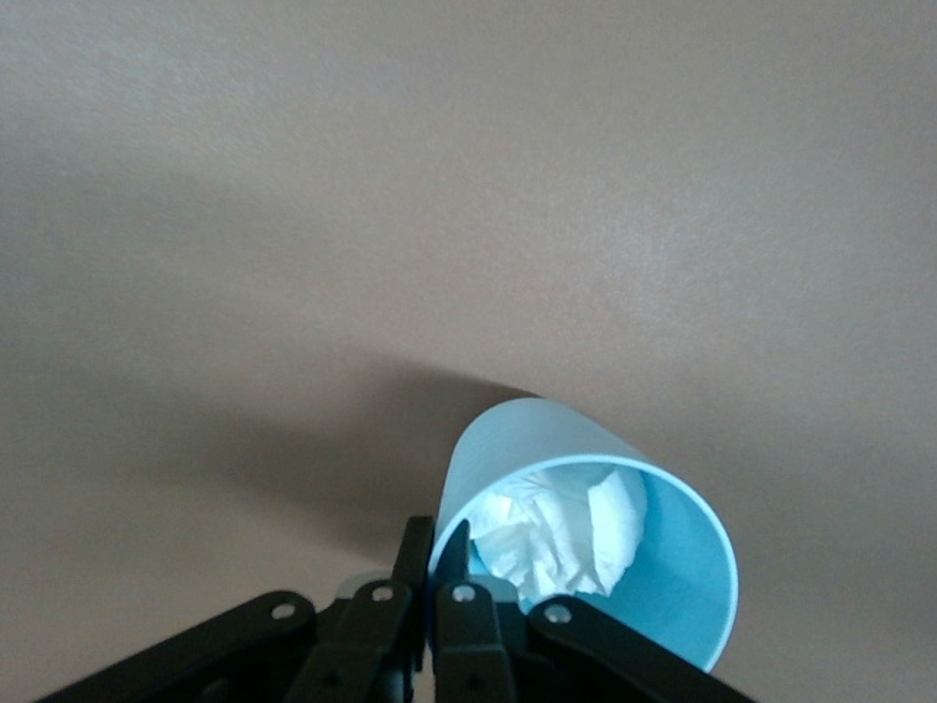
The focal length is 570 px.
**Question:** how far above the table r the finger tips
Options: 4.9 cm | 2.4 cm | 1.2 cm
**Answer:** 4.9 cm

